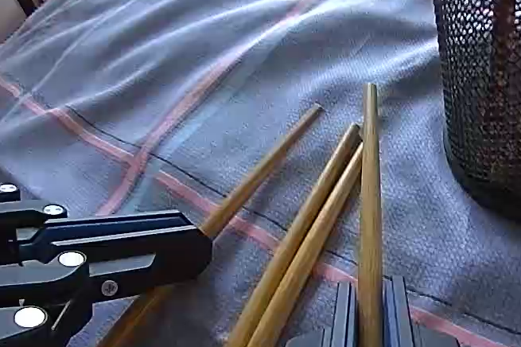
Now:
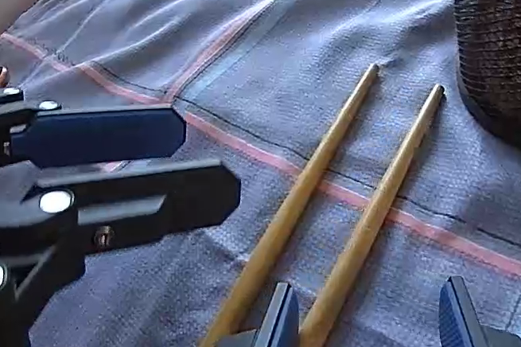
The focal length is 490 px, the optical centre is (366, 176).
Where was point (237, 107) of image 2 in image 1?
[213, 167]
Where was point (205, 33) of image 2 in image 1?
[181, 80]
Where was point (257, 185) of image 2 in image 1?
[235, 257]
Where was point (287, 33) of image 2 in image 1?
[265, 83]
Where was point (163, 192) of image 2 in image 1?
moved
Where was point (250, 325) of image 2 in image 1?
out of view
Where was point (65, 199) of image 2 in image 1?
moved
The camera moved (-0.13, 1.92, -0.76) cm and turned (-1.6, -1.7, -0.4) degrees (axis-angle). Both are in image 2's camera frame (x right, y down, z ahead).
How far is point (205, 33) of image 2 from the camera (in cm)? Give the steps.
Same point in image 1: (181, 80)
Lens distortion: too large to triangulate
Depth: about 23.3 cm
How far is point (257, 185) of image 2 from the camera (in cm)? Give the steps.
Same point in image 1: (235, 257)
Lens distortion: small
Without the rotation = (235, 257) rotated by (1.6, 1.7, 0.4) degrees = (250, 242)
Shift in y = 242 - 185 = 57 px
Pixels from centre = 242 - 176 = 66 px
Depth = (focal length * move down - pixels from centre * move ahead) / shift = (490 * 1.92 - 66 * (-0.76)) / 57 = (940.8 - (-50.16)) / 57 = 990.96 / 57 = 17.4 cm
